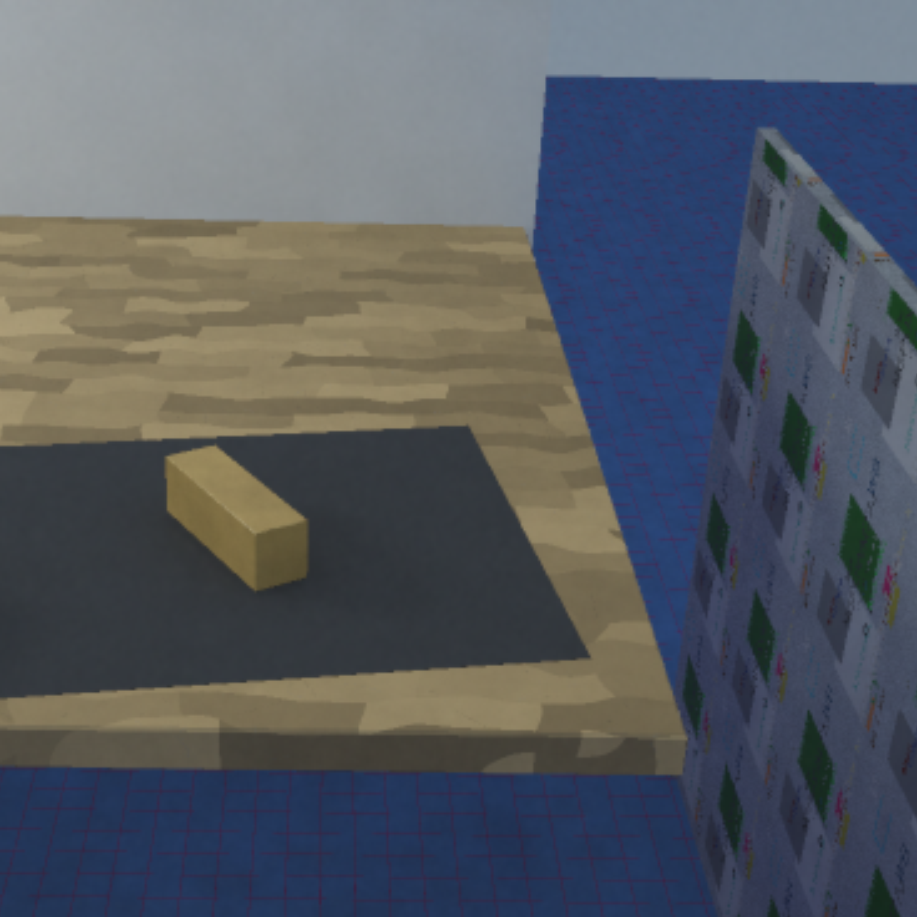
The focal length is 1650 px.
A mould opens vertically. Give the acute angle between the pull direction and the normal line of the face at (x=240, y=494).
about 0 degrees

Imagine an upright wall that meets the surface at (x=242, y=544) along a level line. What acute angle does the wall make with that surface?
about 0 degrees

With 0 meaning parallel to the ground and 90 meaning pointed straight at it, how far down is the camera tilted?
about 25 degrees

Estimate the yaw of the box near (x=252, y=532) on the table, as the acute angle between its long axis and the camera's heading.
about 36 degrees

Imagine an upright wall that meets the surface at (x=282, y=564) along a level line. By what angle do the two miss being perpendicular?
about 90 degrees

